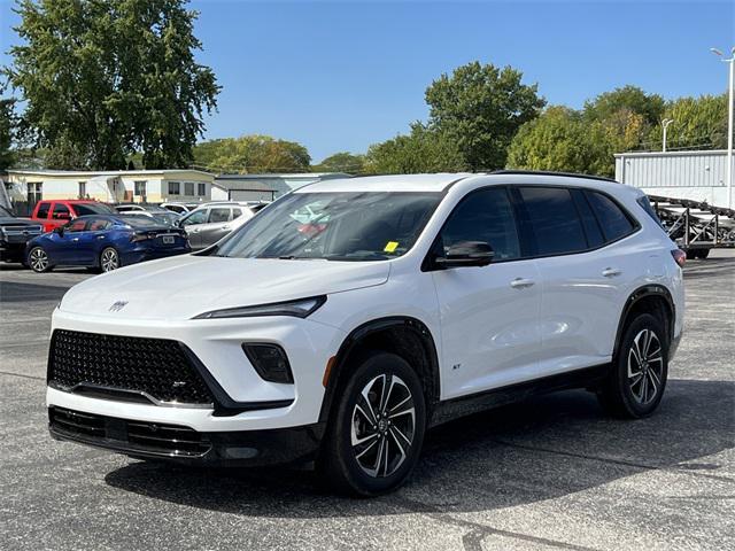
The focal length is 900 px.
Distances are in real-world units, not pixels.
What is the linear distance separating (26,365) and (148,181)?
47830 millimetres

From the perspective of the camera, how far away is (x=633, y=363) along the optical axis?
690 centimetres

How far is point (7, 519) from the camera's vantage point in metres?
4.50

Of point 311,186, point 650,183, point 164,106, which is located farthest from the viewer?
point 164,106

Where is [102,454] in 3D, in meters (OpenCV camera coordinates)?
(-1.71, 1.16, 5.81)

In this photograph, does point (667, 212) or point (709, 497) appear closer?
point (709, 497)

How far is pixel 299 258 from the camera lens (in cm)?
541

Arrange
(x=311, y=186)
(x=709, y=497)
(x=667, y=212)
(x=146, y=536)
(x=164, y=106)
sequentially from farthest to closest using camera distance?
(x=164, y=106) > (x=667, y=212) > (x=311, y=186) > (x=709, y=497) > (x=146, y=536)

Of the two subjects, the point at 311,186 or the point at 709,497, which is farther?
the point at 311,186

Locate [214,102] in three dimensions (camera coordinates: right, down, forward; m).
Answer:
(-11.11, -12.52, 65.00)

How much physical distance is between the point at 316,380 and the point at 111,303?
1187 mm

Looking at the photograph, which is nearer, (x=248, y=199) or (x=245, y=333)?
(x=245, y=333)

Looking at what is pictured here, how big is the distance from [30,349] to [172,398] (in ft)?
21.8

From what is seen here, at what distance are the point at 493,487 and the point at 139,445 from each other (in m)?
1.98

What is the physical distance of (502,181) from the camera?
609 cm

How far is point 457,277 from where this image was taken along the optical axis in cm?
535

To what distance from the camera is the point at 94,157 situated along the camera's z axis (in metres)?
68.1

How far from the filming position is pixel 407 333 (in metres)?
5.04

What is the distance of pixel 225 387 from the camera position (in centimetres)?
434

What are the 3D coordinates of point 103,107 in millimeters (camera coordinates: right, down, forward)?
(-18497, -11808, 62969)

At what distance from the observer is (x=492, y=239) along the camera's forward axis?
583cm

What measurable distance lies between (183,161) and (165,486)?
2429 inches

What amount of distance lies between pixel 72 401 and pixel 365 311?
1.61 metres
